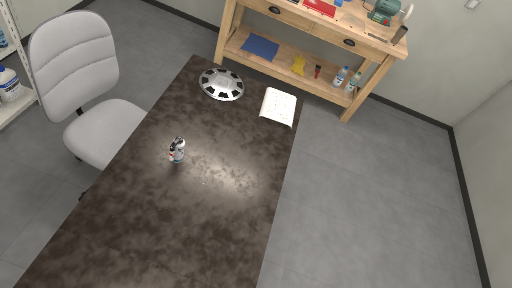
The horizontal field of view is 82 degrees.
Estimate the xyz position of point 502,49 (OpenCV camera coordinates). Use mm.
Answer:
(2178, -835, 2601)

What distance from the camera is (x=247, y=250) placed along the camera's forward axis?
47.09 inches

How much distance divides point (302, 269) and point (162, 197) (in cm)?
116.0

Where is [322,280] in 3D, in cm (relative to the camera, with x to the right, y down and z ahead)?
(43.6, 89.5, 192.9)

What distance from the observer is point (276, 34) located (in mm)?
3069

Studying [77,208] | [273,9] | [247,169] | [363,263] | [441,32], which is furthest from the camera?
[441,32]

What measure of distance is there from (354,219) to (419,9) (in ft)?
6.189

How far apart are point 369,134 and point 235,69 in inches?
58.58

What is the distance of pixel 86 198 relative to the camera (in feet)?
3.744

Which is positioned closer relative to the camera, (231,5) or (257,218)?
(257,218)

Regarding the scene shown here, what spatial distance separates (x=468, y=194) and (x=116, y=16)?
3773 millimetres

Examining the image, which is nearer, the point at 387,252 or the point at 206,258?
the point at 206,258

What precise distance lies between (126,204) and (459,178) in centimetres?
305.3

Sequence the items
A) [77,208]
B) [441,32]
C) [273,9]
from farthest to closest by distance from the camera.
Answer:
[441,32], [273,9], [77,208]

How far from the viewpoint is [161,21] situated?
3078 mm

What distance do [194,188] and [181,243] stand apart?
0.801 feet

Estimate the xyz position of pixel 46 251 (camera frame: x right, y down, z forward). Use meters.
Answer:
(-0.714, 0.366, 1.003)

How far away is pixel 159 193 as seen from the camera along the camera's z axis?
1.235 metres

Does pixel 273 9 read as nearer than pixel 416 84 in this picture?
Yes

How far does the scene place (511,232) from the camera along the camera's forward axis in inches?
86.48

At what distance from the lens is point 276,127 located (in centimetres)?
165.1

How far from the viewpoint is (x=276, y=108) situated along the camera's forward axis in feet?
5.641

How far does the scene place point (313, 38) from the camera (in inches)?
117.84
